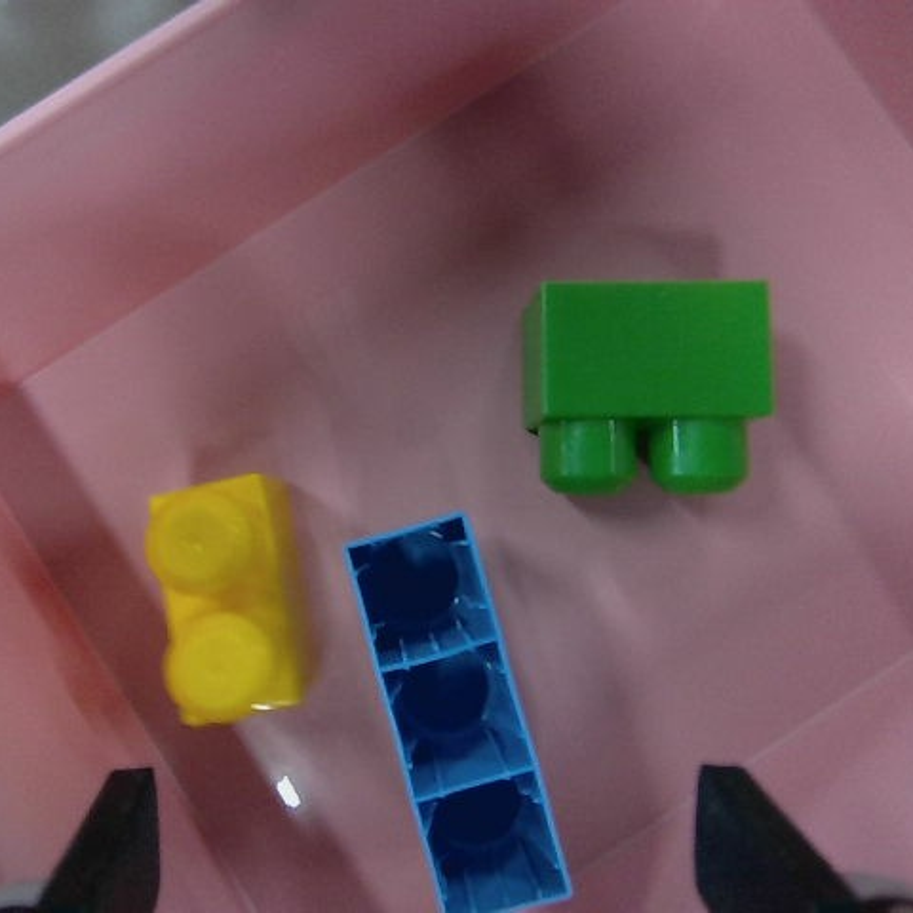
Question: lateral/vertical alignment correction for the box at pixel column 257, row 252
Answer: I'd say 4.7 cm to the left and 11.1 cm up.

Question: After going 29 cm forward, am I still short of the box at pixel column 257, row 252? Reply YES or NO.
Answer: NO

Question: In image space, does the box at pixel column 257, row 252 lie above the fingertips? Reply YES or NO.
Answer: YES.

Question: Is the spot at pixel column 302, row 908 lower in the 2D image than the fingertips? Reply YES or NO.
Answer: YES.

